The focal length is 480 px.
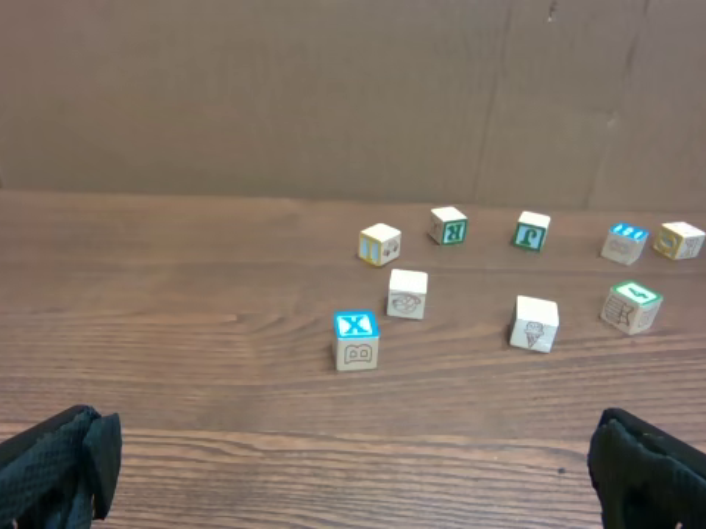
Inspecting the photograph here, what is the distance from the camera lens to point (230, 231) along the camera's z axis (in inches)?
20.89

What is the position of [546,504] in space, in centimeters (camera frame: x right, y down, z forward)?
(10.6, 13.2, 26.4)

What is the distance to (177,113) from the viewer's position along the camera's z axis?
0.585 meters

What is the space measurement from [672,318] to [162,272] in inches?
18.29

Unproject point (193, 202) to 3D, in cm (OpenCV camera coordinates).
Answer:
(-20.1, -7.9, 59.5)

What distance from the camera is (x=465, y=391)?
1.101ft

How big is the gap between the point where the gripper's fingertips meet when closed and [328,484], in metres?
0.195

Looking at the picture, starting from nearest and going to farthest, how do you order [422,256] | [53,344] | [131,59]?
[53,344] → [422,256] → [131,59]

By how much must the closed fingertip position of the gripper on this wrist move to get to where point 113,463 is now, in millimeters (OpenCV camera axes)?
(-48, 9, 6)

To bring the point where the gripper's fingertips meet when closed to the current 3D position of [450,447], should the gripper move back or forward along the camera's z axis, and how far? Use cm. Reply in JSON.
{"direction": "forward", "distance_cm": 19.9}

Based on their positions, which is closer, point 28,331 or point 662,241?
point 28,331

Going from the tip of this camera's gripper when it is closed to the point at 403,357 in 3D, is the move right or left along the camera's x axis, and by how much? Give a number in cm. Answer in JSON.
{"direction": "right", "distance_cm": 4.2}

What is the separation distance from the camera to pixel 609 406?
12.99 inches

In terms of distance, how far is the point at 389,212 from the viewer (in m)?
0.590

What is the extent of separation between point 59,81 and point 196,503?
0.549m

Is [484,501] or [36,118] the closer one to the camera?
[484,501]

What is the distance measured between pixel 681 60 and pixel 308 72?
1.373 ft

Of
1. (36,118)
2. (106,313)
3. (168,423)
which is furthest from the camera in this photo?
(36,118)

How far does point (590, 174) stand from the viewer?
606 mm

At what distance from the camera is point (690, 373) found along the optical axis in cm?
36.2

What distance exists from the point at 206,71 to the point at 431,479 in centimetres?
50.2

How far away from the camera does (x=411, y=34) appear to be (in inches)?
20.83

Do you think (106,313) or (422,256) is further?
(422,256)

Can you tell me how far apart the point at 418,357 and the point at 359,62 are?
355mm

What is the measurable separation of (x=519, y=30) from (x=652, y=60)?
0.510 ft

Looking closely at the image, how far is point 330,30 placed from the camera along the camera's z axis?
0.530 meters

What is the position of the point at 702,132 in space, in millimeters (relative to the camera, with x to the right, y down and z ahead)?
(417, -157, 578)
